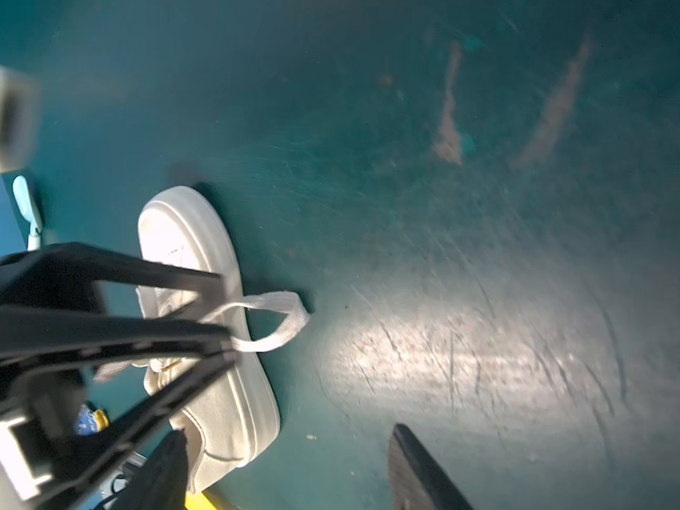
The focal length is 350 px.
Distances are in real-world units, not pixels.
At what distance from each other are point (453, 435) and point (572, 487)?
6.2 cm

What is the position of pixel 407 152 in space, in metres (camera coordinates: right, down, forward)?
(0.038, -0.057, 0.217)

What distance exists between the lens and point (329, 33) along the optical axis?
0.218 meters

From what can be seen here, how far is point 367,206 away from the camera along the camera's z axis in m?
0.238

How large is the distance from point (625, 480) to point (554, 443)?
0.101 feet

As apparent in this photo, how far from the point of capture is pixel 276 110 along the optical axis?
0.822 ft

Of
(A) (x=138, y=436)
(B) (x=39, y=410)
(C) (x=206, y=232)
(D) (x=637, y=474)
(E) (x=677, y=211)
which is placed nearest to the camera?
(B) (x=39, y=410)

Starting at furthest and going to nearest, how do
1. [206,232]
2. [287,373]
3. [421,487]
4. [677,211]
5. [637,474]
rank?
[287,373] > [206,232] > [637,474] > [677,211] > [421,487]

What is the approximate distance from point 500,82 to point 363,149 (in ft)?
0.256

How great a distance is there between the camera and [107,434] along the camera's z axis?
0.110 m

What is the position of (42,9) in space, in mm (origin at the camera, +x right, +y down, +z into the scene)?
(-363, -282, 368)

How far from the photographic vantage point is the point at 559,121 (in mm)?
181

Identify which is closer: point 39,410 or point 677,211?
point 39,410

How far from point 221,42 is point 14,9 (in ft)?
1.335

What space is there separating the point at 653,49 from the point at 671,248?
0.255 ft

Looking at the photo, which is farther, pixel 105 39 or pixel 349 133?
pixel 105 39

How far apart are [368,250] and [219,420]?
7.24 inches

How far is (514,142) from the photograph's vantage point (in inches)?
7.54

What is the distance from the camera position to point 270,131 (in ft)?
0.846

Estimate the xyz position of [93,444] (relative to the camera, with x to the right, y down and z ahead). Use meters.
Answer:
(-0.082, 0.059, 0.107)

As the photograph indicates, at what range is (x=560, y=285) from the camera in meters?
0.201

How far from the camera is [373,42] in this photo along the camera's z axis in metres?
0.208

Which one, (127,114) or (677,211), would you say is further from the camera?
(127,114)
